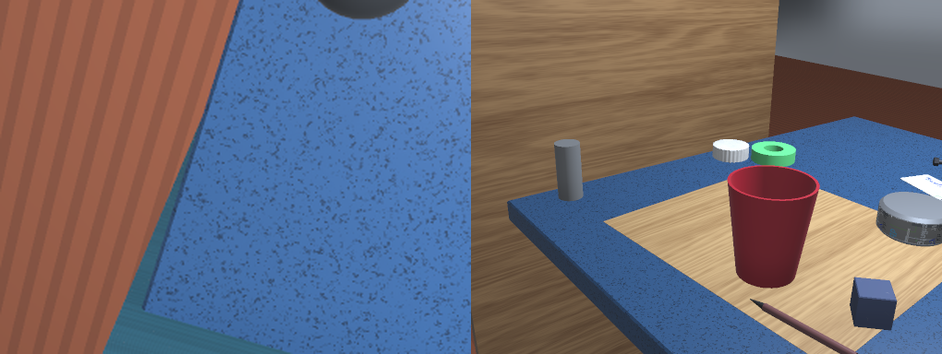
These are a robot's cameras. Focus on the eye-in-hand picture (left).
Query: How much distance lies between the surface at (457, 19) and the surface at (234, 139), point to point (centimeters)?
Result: 12.0 centimeters.
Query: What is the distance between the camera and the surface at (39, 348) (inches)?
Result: 53.8 inches.
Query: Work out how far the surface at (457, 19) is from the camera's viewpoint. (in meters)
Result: 0.302 meters.
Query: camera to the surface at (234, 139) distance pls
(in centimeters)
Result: 33.9 centimeters.
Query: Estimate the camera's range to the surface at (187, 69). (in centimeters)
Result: 110.4 centimeters.
